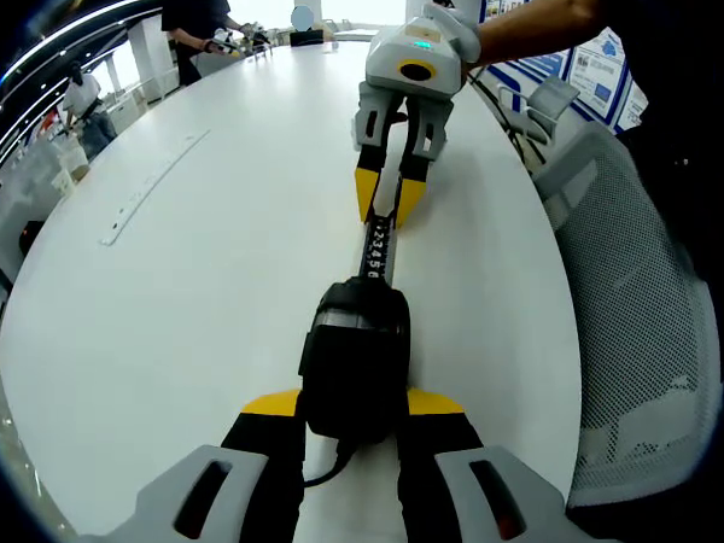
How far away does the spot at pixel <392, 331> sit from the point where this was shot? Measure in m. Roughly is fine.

0.09 m.

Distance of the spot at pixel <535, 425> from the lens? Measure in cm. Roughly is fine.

15 cm.

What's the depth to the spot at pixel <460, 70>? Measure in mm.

133 mm.

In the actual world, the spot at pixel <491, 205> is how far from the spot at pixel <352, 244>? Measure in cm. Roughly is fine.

18 cm.

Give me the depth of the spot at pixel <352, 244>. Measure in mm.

232 mm.

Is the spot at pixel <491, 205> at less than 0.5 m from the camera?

Yes.

